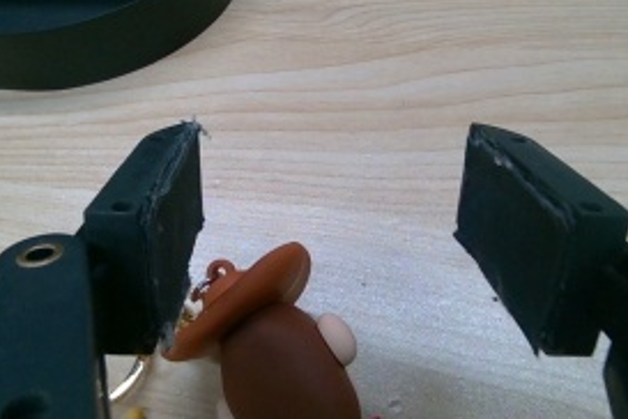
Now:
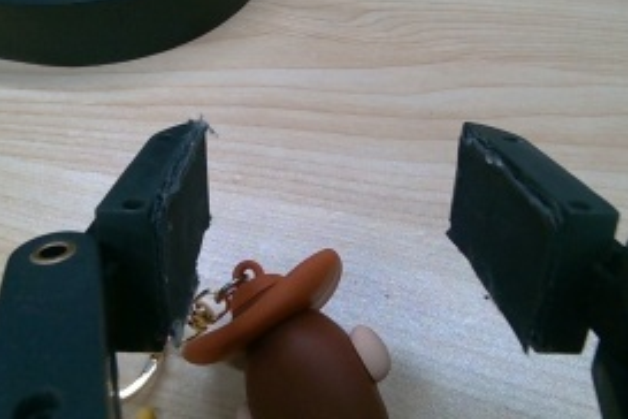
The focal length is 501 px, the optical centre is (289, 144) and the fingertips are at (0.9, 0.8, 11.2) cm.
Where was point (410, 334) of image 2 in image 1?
[387, 320]
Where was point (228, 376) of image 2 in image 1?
[210, 372]
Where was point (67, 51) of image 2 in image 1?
[53, 75]
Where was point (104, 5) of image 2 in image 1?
[87, 26]
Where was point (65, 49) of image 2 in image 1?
[51, 73]
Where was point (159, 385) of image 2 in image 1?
[147, 386]
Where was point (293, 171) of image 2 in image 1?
[270, 171]
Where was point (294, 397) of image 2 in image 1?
[264, 386]
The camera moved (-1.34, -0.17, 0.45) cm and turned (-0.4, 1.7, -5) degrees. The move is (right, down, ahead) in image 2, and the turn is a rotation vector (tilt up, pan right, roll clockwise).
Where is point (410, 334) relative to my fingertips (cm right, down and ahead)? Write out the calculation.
Match in image 1: (387, 320)
Lens distortion: small
With the camera's turn undone = (387, 320) rotated by (0.4, -1.7, 5) degrees = (356, 322)
Parallax in x = 356 - 410 = -54 px
Pixels from centre = 356 - 289 = 67 px
Depth = (focal length × move right - pixels from centre × move ahead) / parallax = (501 × (-1.34) - 67 × 0.45) / (-54) = (-671.34 - 30.15) / (-54) = -701.49 / (-54) = 13.0 cm
Right of the camera = (x - centre x) × depth / focal length = (410 - 289) × 13.0 / 501 = 3.1 cm
Down from the camera = (y - centre y) × depth / focal length = (334 - 144) × 13.0 / 501 = 4.9 cm
From the fingertips = (right, down, depth) - fingertips = (3.1, 4.9, 13.0) - (0.9, 0.8, 11.2) = (2.2, 4.1, 1.8) cm
Would the fingertips close on that exact spot? no
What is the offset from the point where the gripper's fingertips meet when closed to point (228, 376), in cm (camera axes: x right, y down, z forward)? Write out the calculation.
Match in image 1: (210, 372)
Lens distortion: small
With the camera's turn undone = (210, 372) rotated by (0.4, -1.7, 5) degrees = (175, 361)
Parallax in x = 175 - 228 = -53 px
Pixels from centre = 175 - 289 = -114 px
Depth = (focal length × move right - pixels from centre × move ahead) / parallax = (501 × (-1.34) - (-114) × 0.45) / (-53) = (-671.34 - (-51.3)) / (-53) = -620.04 / (-53) = 11.7 cm
Right of the camera = (x - centre x) × depth / focal length = (228 - 289) × 11.7 / 501 = -1.4 cm
Down from the camera = (y - centre y) × depth / focal length = (376 - 144) × 11.7 / 501 = 5.4 cm
From the fingertips = (right, down, depth) - fingertips = (-1.4, 5.4, 11.7) - (0.9, 0.8, 11.2) = (-2.3, 4.6, 0.5) cm
Would the fingertips close on that exact spot? no
